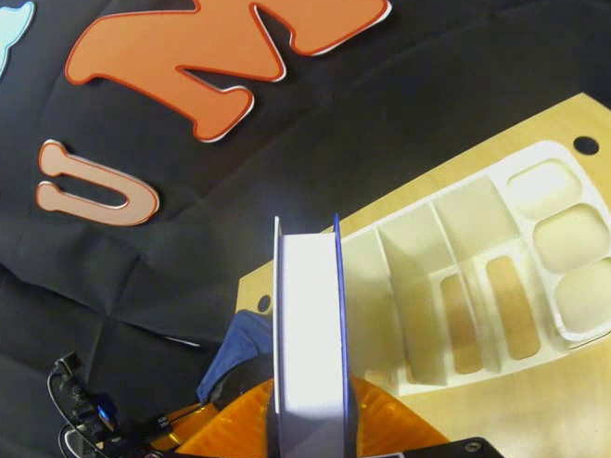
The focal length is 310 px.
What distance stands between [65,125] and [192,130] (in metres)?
0.237

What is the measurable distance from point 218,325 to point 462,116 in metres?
0.926

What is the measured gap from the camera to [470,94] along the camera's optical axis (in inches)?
15.97

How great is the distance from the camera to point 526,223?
250 millimetres

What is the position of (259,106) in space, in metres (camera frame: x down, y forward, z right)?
(-0.206, 0.400, -0.066)

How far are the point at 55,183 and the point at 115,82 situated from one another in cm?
31.0

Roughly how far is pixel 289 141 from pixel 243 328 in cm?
43.5

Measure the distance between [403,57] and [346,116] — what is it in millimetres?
145

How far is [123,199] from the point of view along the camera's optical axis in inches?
20.89

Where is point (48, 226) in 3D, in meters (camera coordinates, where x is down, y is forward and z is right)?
(-0.028, 0.553, -0.660)

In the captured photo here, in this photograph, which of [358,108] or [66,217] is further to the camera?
[66,217]

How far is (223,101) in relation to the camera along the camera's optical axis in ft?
1.243

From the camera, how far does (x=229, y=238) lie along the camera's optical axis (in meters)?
0.695

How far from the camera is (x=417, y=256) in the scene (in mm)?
422

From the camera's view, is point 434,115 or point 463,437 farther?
point 434,115

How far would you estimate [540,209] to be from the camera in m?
0.243

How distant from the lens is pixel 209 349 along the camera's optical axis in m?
0.946

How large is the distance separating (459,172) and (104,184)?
70.7 centimetres

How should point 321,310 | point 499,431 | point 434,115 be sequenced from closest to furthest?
point 321,310, point 499,431, point 434,115

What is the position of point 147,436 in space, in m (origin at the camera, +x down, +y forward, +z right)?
(0.286, 0.242, -0.198)

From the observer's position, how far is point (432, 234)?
0.382 m

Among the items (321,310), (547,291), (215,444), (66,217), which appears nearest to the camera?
(215,444)
